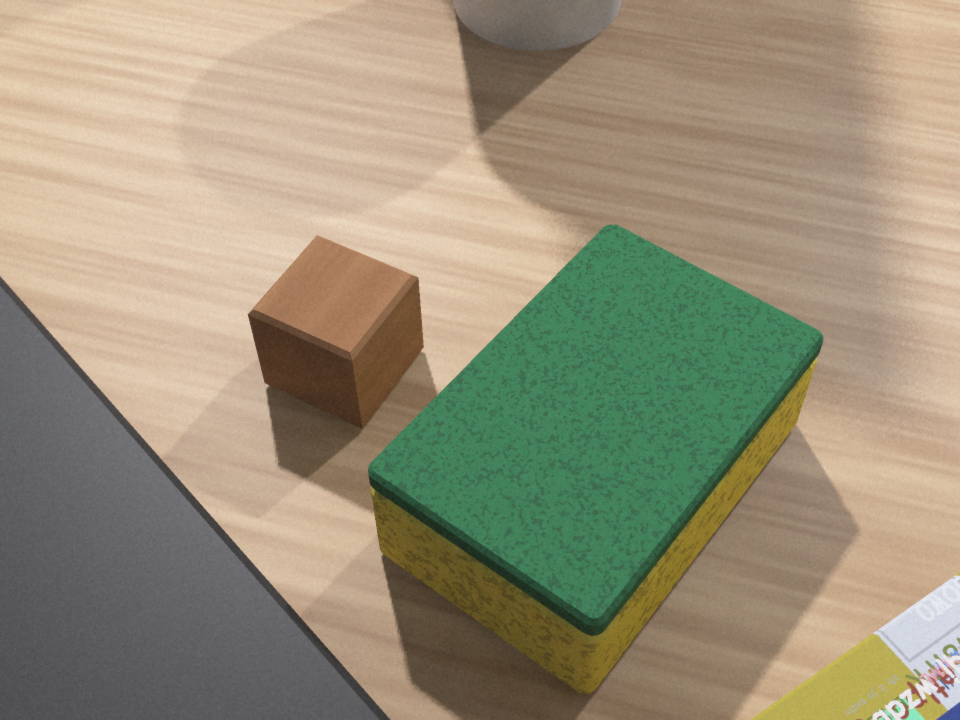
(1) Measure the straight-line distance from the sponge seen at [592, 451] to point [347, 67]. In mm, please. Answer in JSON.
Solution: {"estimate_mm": 176}
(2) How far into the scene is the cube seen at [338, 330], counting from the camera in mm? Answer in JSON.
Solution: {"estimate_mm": 272}
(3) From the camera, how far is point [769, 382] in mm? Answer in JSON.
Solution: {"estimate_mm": 256}
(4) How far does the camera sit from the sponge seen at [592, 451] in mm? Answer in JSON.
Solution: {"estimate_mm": 246}
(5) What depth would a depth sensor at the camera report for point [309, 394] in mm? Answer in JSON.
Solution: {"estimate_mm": 290}
